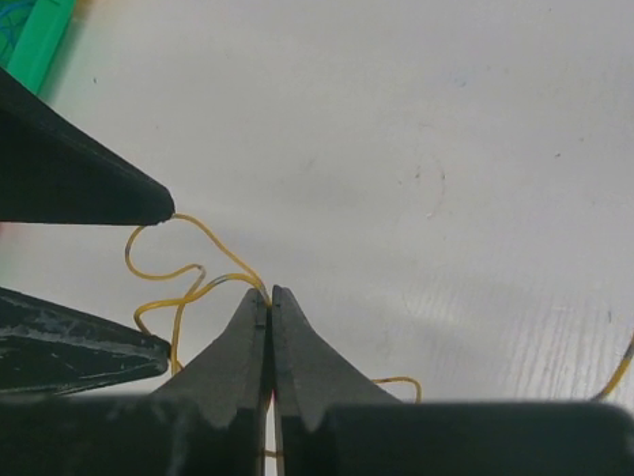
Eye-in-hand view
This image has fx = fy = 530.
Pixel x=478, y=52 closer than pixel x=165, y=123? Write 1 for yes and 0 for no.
1
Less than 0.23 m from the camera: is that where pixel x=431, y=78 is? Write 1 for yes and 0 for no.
0
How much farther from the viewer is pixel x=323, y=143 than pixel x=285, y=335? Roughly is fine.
About 0.29 m.
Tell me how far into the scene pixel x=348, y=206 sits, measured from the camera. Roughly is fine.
About 0.38 m.
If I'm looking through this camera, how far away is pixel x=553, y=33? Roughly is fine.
About 0.36 m.
